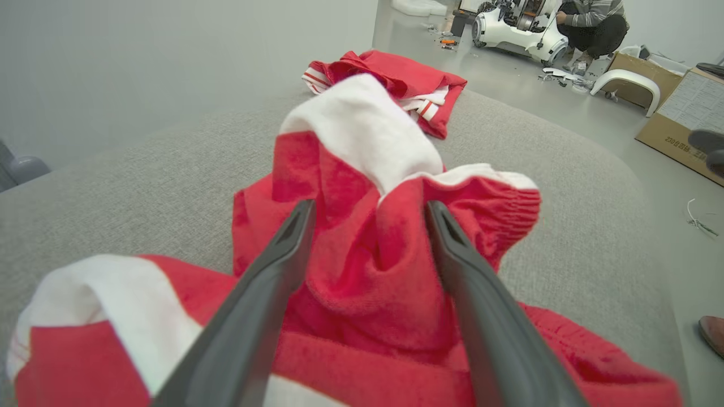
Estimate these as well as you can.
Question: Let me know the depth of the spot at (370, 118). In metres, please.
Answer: 0.113 m

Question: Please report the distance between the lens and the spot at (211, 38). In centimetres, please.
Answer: 52.7 cm

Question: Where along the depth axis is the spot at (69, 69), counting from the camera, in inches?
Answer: 15.1 in

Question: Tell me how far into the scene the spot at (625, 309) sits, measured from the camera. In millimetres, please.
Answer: 201 mm

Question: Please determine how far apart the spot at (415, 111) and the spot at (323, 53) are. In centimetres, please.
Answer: 57.6 cm

